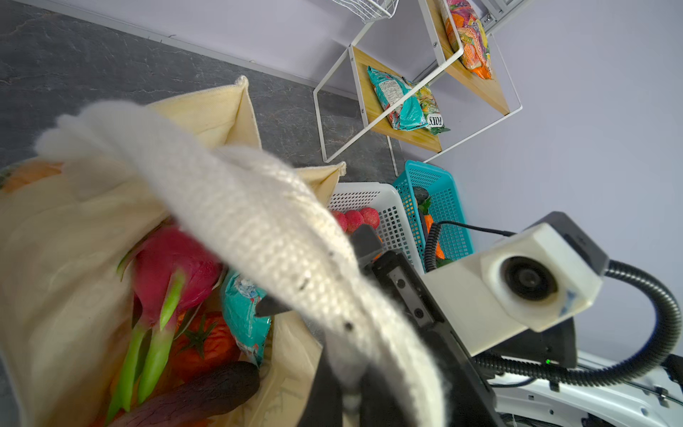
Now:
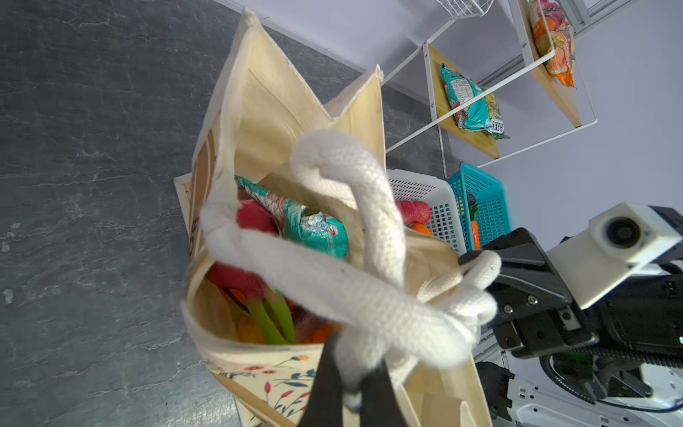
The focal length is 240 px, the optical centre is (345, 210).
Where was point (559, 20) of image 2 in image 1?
[466, 16]
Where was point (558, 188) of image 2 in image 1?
[501, 172]
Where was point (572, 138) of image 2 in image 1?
[506, 126]
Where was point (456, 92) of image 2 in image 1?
[385, 94]
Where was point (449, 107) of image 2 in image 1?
[381, 109]
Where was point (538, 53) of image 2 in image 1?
[452, 50]
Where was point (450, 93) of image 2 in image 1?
[380, 95]
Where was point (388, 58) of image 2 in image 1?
[320, 63]
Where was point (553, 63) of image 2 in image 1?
[467, 59]
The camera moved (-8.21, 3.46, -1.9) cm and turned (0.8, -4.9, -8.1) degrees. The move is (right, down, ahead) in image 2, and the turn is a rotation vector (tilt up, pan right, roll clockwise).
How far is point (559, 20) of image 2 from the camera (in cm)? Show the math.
In image 1: (466, 16)
Lens distortion: small, but non-square pixels can throw off triangulation
Estimated depth ≈ 40.1 cm
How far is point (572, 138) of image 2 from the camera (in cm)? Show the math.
In image 1: (506, 126)
Lens distortion: small
Corrected for the turn = (506, 126) rotated by (-0.8, 4.9, 8.1) degrees = (548, 151)
Parallax in x = 548 − 572 = -24 px
Pixels from centre = 548 − 345 = 203 px
Depth = (focal length × move right − pixels from centre × move ahead) / parallax = (240 × (-8.21) − 203 × (-1.9)) / (-24) = (-1970.4 − (-385.7)) / (-24) = -1584.7 / (-24) = 66.0 cm
